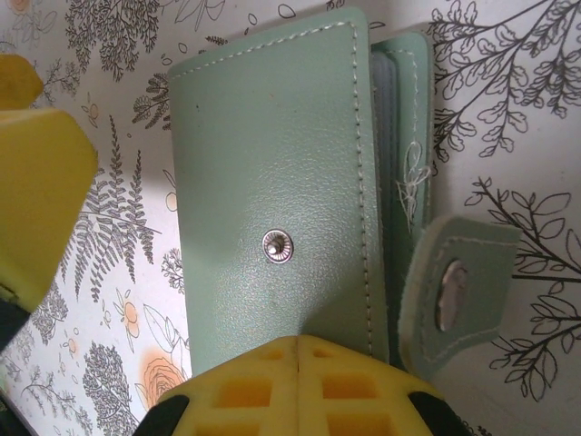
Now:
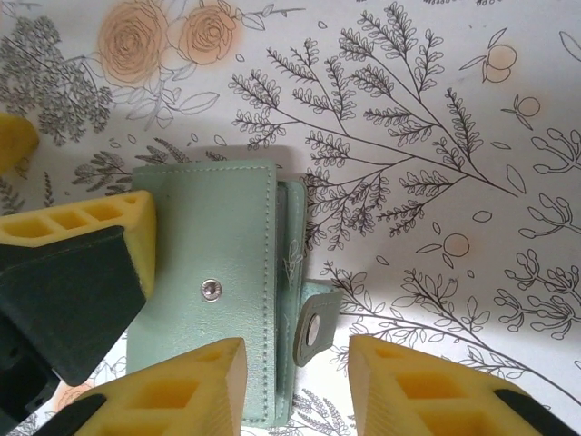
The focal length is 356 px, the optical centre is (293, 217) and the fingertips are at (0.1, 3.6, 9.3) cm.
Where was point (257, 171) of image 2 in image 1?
[331, 32]
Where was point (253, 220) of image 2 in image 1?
[334, 123]
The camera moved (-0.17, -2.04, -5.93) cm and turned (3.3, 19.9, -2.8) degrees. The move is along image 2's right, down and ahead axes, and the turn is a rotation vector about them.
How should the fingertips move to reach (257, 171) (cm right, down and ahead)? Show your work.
In image 1: (331, 32)
Lens distortion: small
Without the rotation = (331, 32) rotated by (-3.3, -19.9, 2.8) degrees = (215, 53)
Parallax in y = 53 − 171 = -118 px
Pixels from centre = 53 − 217 = -164 px
Depth = (focal length × move down − pixels from centre × move ahead) / parallax = (356 × (-2.04) − (-164) × (-5.93)) / (-118) = (-726.24 − 972.52) / (-118) = -1698.76 / (-118) = 14.4 cm
Right of the camera = (x − centre x) × depth / focal length = (257 − 293) × 14.4 / 356 = -1.5 cm
Down from the camera = (y − centre y) × depth / focal length = (171 − 217) × 14.4 / 356 = -1.9 cm
From the fingertips = (right, down, depth) − fingertips = (-1.5, -1.9, 14.4) − (0.1, 3.6, 9.3) = (-1.6, -5.5, 5.1) cm
Is that point where the fingertips would close? no
